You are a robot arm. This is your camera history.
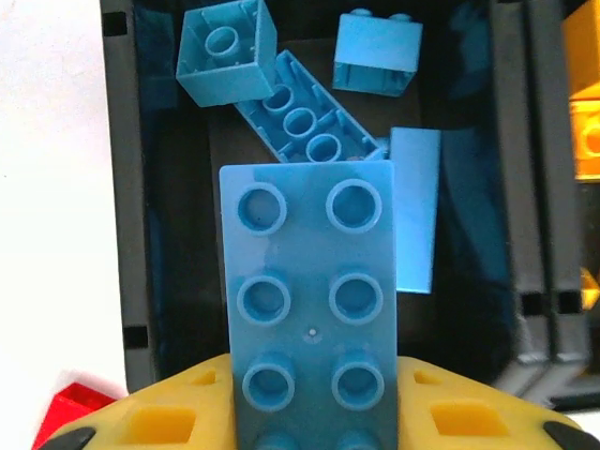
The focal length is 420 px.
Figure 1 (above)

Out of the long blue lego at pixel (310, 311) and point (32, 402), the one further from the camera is point (32, 402).
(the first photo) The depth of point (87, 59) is 7.9in.
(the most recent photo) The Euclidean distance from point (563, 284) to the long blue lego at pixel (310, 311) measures 3.2in.
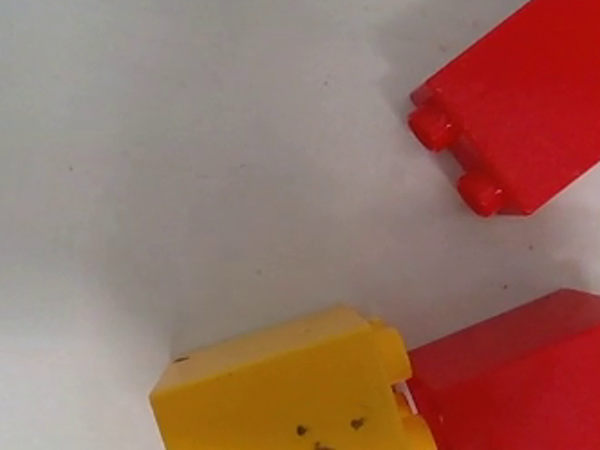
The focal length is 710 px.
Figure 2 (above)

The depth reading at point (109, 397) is 5.7in.
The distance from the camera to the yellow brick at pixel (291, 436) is 4.5in.
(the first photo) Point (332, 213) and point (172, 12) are 4.9in apart.
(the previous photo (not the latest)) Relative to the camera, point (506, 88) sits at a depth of 4.6in.
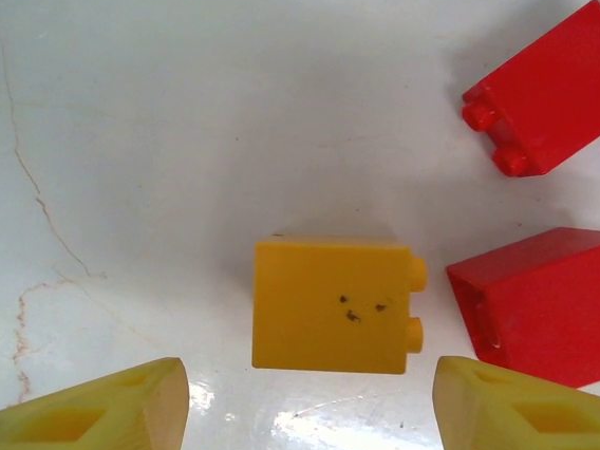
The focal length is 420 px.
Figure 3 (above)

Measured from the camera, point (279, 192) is 5.2in away.
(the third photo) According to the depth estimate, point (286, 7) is 5.1in from the camera.
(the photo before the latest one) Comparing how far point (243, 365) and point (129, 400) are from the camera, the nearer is point (243, 365).
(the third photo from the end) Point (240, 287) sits 3.0in from the camera.
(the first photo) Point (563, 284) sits 4.5in from the camera.
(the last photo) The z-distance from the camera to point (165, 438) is 3.3in.
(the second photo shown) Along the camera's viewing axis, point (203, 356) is 5.4in out.
